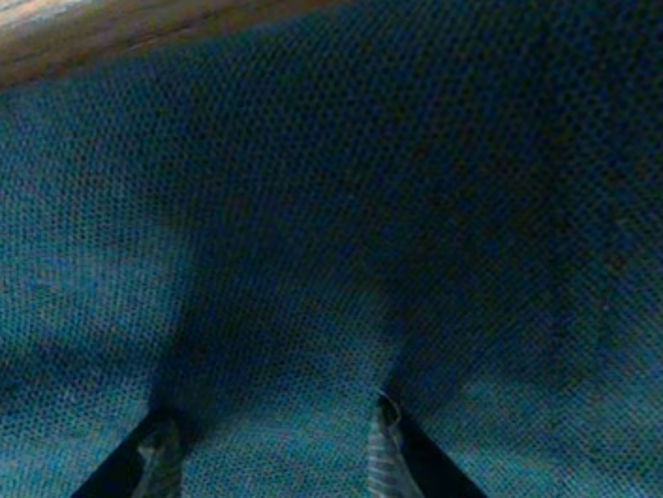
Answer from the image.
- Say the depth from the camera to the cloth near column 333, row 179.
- 0.077 m
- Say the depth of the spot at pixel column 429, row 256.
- 0.083 m
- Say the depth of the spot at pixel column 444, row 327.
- 0.088 m
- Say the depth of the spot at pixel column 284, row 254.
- 0.083 m
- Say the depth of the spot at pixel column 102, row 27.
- 0.080 m
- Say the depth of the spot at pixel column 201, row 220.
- 0.081 m
